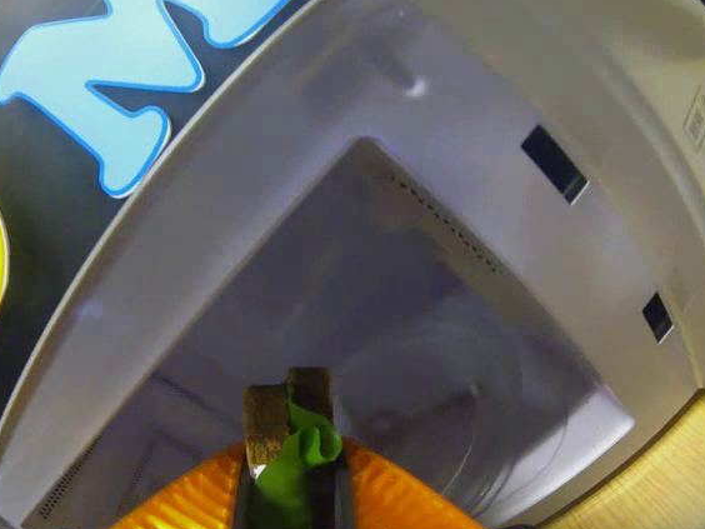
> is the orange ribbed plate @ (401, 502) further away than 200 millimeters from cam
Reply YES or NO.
NO.
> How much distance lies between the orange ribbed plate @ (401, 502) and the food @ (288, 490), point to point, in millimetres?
34 millimeters.
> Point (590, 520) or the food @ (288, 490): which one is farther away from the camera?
Point (590, 520).
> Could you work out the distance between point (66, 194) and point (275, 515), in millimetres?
436 millimeters.
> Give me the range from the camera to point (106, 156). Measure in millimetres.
360 millimeters.
